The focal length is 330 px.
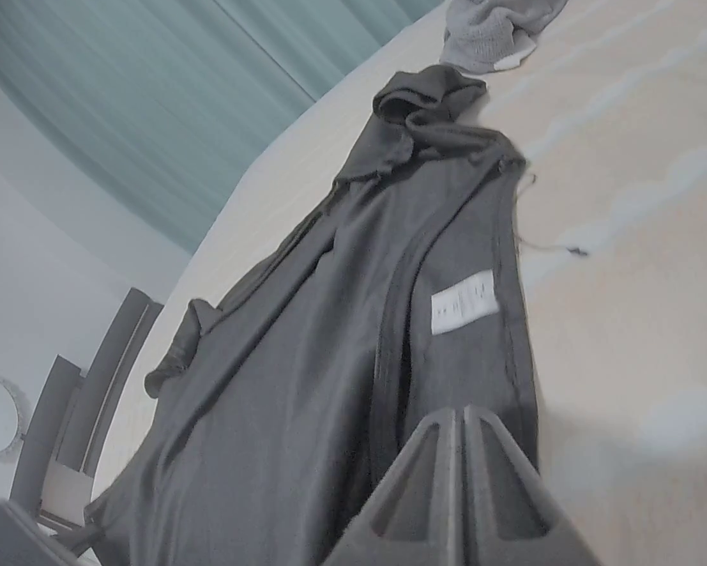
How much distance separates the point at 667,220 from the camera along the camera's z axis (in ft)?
0.269

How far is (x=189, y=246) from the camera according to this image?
252.4cm

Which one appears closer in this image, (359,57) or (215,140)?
(359,57)

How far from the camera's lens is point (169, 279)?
7.953ft

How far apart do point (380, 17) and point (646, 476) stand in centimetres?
158.2

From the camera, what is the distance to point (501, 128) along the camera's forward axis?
0.613 feet

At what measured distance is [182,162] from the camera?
1899 millimetres

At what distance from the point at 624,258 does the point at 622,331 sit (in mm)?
29

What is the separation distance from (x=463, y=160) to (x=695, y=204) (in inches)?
5.59

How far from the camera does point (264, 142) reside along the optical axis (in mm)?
1712

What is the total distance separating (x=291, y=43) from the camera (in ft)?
4.235

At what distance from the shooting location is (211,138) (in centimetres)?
174.2

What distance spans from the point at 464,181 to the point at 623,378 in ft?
0.452

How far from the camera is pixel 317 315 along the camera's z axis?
0.202 m

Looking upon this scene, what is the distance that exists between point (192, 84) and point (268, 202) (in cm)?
142.1

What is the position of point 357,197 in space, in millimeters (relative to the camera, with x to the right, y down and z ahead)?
(2, -67, 261)

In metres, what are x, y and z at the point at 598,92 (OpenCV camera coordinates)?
(0.135, -0.110, 0.134)

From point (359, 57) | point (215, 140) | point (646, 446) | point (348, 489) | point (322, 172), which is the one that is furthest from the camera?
point (215, 140)

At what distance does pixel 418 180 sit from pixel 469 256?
97mm

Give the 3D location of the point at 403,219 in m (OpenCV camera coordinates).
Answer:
(0.032, -0.041, 0.212)

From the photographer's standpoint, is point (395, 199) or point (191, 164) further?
point (191, 164)

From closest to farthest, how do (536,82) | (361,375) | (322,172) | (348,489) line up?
1. (348,489)
2. (361,375)
3. (536,82)
4. (322,172)

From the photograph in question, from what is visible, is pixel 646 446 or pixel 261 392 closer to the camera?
pixel 646 446
